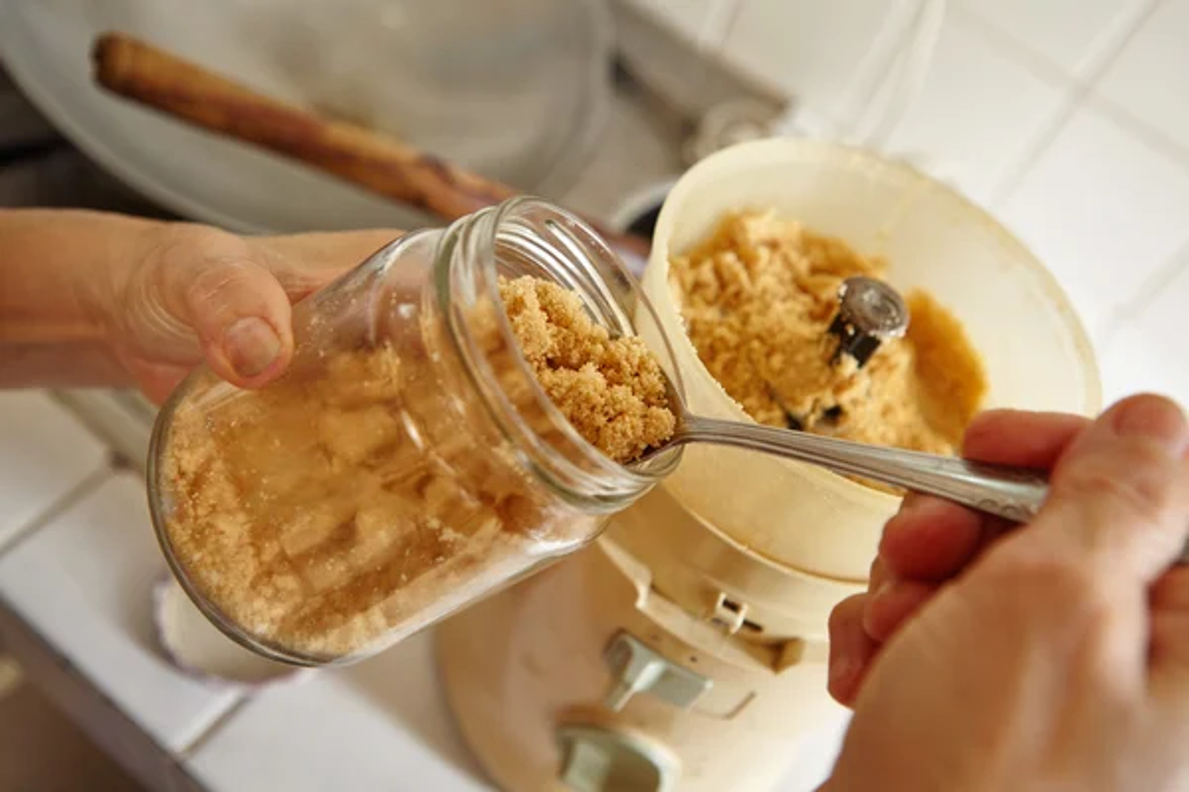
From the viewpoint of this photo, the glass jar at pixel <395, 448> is 326 mm away.
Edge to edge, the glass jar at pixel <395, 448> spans 81 mm.
